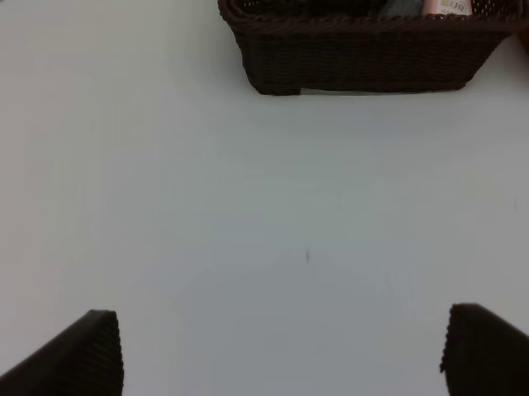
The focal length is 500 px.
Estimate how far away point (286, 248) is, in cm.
41.1
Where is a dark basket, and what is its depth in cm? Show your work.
Pixel: (364, 58)
Opposite edges: (239, 47), (495, 47)
Size in the image = 495 - 239 = 256 px
Real size ≈ 24.3 cm
Depth = focal length * real size / size in the image = 500 * 24.3 / 256 = 47.5 cm
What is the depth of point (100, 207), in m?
0.43
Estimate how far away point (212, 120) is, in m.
0.50
